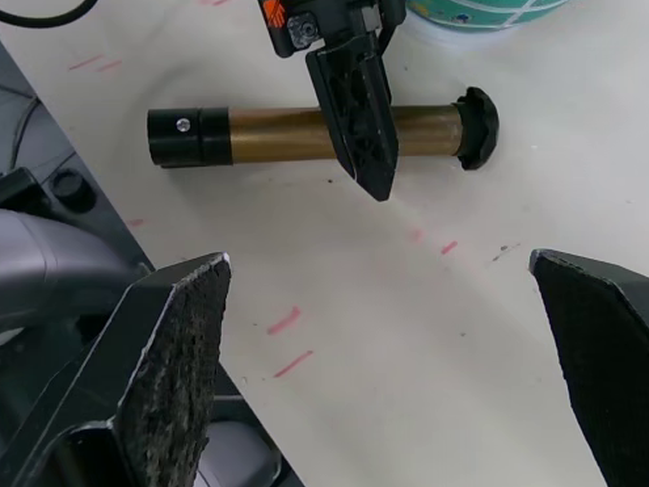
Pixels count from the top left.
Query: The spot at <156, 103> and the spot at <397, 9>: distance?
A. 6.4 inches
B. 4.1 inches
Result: A. 6.4 inches
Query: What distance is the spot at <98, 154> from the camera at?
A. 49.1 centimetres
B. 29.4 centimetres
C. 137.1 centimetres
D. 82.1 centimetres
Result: B. 29.4 centimetres
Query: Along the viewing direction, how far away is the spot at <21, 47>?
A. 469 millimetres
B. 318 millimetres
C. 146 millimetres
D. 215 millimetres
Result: B. 318 millimetres
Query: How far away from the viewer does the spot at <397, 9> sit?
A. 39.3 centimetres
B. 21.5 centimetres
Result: B. 21.5 centimetres
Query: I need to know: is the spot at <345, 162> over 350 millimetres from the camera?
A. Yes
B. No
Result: B. No
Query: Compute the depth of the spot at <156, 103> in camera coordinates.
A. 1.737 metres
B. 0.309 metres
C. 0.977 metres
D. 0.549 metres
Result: B. 0.309 metres
